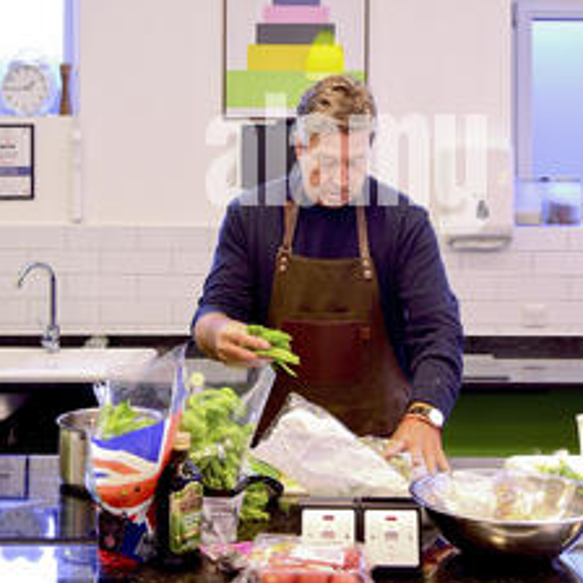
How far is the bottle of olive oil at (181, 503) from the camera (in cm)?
167.2
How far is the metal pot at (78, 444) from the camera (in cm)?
213.3
